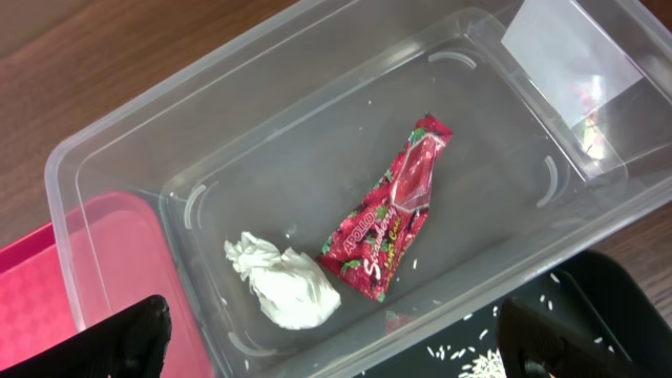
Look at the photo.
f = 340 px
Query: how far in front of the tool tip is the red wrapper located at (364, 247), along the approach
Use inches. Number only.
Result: 5.2
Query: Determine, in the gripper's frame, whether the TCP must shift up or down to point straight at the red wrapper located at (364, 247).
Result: down
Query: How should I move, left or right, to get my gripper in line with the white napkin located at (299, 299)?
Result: left
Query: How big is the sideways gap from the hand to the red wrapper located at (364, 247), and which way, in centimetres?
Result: 2.2 to the right
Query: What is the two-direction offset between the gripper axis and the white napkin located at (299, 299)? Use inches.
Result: 0.8 to the left and 3.2 down
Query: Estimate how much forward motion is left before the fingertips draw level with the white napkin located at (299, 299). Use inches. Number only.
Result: 3.6
